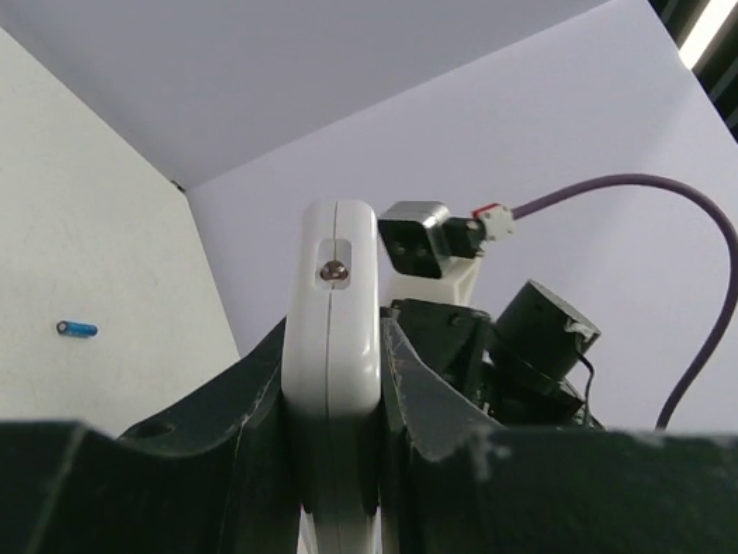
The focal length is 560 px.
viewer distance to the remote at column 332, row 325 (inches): 3.7
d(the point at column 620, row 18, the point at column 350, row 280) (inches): 43.8
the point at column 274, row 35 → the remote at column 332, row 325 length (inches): 31.0
